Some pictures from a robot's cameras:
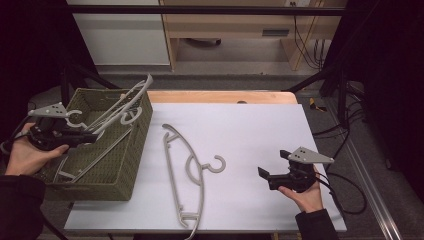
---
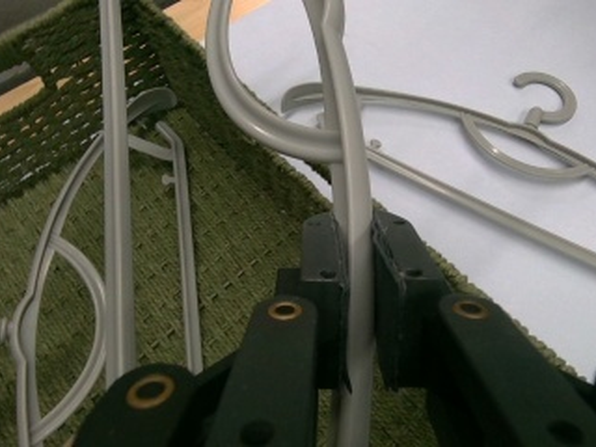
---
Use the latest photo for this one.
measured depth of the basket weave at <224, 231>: 32.0 centimetres.
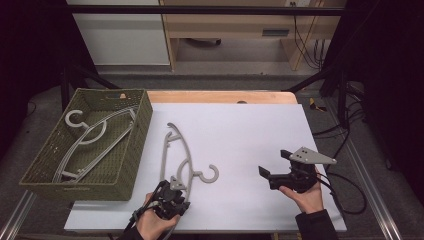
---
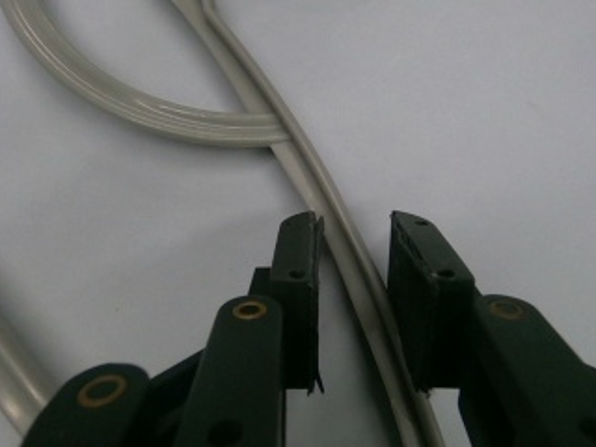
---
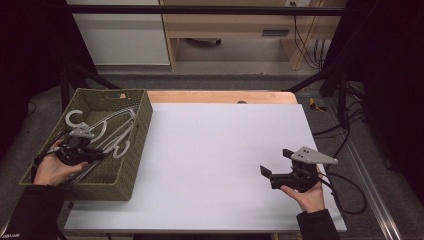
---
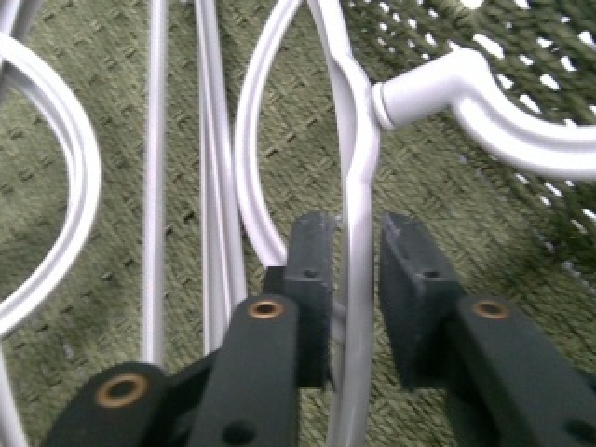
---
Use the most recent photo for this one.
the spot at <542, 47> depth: 11.5 centimetres.
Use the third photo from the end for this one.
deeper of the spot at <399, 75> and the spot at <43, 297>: The spot at <399, 75>.
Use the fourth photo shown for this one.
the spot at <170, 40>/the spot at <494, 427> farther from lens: The spot at <170, 40>.
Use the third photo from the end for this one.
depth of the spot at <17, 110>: 9.8 centimetres.
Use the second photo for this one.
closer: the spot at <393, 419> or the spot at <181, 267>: The spot at <393, 419>.
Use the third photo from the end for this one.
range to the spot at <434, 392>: 9.2 centimetres.
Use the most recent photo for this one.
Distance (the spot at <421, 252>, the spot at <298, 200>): 11.5 centimetres.
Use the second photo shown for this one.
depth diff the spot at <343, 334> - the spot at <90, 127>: -26.9 centimetres.
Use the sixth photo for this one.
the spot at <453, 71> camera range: 9.1 centimetres.
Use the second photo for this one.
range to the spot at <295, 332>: 6.7 centimetres.
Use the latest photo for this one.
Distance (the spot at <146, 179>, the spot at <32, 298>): 7.9 centimetres.
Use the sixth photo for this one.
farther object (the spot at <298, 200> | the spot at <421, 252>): The spot at <298, 200>.
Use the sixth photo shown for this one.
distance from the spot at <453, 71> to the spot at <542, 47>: 4.7 centimetres.
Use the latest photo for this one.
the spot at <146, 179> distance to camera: 20.3 centimetres.
